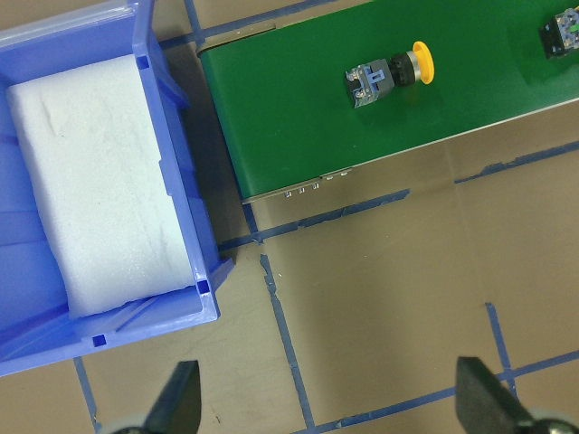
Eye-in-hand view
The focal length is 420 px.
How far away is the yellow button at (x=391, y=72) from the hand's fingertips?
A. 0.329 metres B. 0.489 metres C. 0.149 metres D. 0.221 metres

A

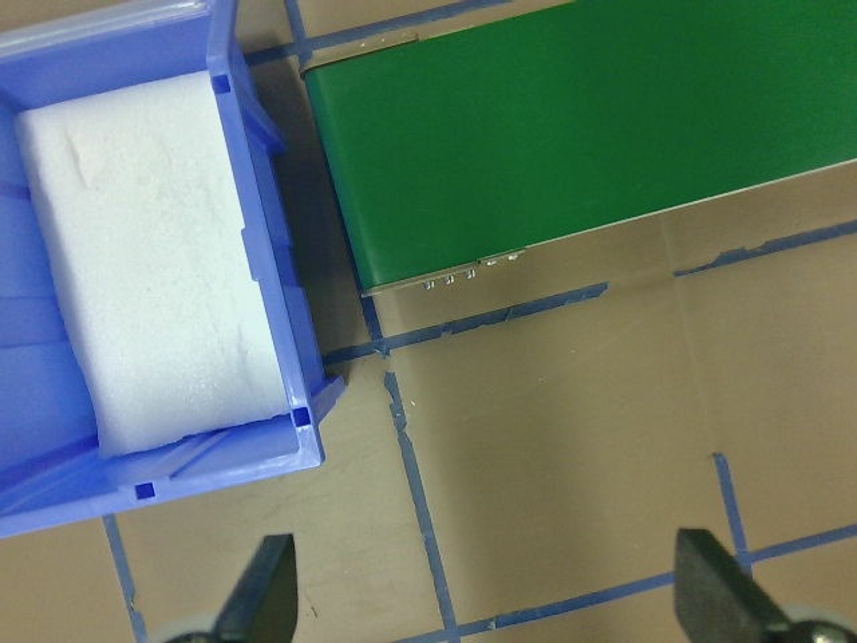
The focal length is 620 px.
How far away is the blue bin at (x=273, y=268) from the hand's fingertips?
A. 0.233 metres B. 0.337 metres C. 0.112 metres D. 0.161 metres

A

